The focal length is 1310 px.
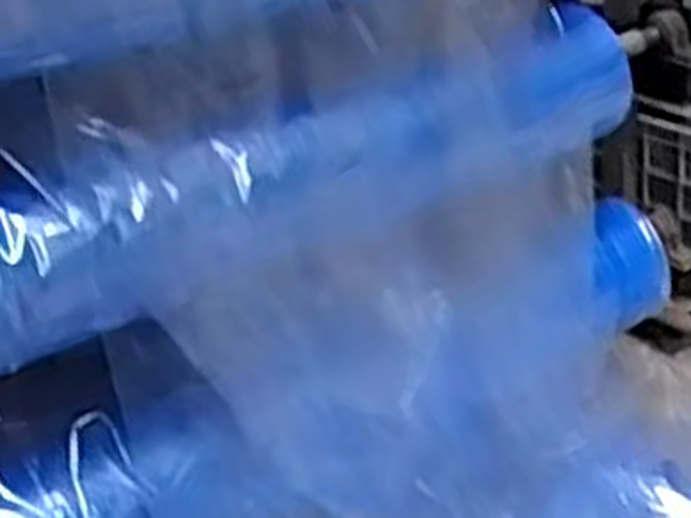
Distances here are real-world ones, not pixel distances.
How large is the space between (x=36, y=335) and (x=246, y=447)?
1.026 feet

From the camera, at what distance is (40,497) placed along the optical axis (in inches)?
69.16

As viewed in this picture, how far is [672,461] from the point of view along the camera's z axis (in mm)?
2181

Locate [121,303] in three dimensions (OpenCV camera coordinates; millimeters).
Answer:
(-274, 54, 1650)

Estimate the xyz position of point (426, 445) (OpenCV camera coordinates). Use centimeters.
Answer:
(12.1, 27.5, 194.8)

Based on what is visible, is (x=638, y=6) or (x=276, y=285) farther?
(x=638, y=6)

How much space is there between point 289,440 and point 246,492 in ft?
0.286

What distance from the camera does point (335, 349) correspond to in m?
1.800

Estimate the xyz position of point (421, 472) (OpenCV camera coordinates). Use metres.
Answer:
(0.113, 0.315, 1.952)

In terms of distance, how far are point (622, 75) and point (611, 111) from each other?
0.233 feet

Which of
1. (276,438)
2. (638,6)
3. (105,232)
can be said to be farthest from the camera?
(638,6)

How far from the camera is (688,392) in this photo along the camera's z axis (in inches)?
101.86

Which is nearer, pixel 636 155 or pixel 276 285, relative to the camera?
pixel 276 285

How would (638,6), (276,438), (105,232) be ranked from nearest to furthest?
(105,232), (276,438), (638,6)

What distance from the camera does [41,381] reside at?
5.410 feet

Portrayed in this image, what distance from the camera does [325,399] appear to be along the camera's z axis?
181.0cm

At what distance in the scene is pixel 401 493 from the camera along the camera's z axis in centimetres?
193.3

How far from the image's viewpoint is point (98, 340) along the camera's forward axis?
1682 mm

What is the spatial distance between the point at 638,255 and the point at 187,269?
0.952 metres

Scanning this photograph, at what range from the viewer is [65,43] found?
1.471 meters

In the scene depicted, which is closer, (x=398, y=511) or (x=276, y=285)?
(x=276, y=285)

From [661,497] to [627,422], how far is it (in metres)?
0.176

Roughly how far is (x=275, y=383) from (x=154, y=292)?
0.718ft
